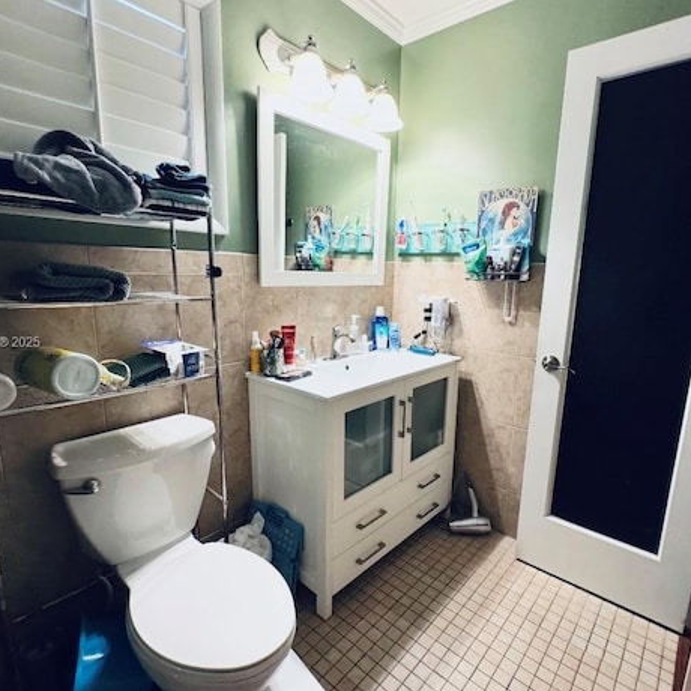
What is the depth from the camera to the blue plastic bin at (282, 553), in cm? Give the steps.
Opposite edges: (255, 500), (296, 594)
True span across the line of sight ~ 39.2 cm
Span in the image = sqrt((296 - 255)**2 + (594 - 500)**2) = 103 px
Focal length ~ 410 px
Distance from the camera = focal length * true span / span in the image = 410 * 39.2 / 103 = 156.0 cm
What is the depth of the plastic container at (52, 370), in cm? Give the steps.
Opposite edges: (14, 363), (100, 383)
True span across the line of sight ~ 21.5 cm
Span in the image = sqrt((100 - 14)**2 + (383 - 363)**2) = 88 px
Distance from the camera = focal length * true span / span in the image = 410 * 21.5 / 88 = 100.2 cm
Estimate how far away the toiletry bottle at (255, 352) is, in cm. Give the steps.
Opposite edges: (257, 331), (254, 374)
True span across the line of sight ~ 17.2 cm
Span in the image = sqrt((257 - 254)**2 + (374 - 331)**2) = 43 px
Distance from the camera = focal length * true span / span in the image = 410 * 17.2 / 43 = 164.0 cm
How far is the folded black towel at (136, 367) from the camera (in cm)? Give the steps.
Opposite edges: (105, 369), (165, 356)
True span across the line of sight ~ 18.1 cm
Span in the image = sqrt((165 - 105)**2 + (369 - 356)**2) = 61 px
Distance from the camera = focal length * true span / span in the image = 410 * 18.1 / 61 = 121.7 cm
